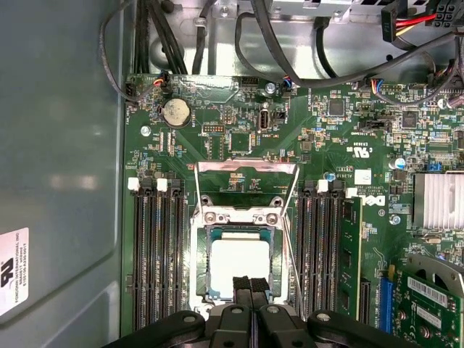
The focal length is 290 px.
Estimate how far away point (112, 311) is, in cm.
21.6
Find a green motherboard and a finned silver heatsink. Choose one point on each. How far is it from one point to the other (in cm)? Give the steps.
Green motherboard: at (353, 150), depth ≈ 22.3 cm
Finned silver heatsink: at (438, 192), depth ≈ 21.4 cm
Difference in the image plane ≈ 7.0 cm
Depth difference = 22.3 - 21.4 = 0.9 cm
Straight-line distance = √(difference in the image plane² + depth difference²) = √(7.0² + 0.9²) = 7.1 cm
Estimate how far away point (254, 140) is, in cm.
22.1
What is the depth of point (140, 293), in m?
0.218
